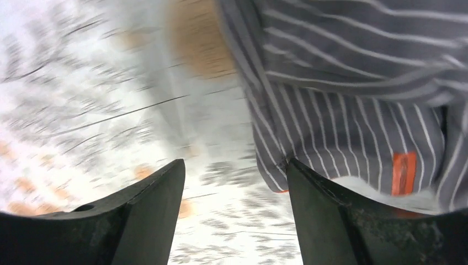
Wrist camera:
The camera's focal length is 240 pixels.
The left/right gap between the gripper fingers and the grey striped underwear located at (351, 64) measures 5.4 centimeters right.
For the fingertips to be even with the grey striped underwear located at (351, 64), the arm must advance 1.3 centimeters.
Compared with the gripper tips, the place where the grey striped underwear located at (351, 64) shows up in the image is higher.
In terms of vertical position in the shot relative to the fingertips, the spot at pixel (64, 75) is further up.
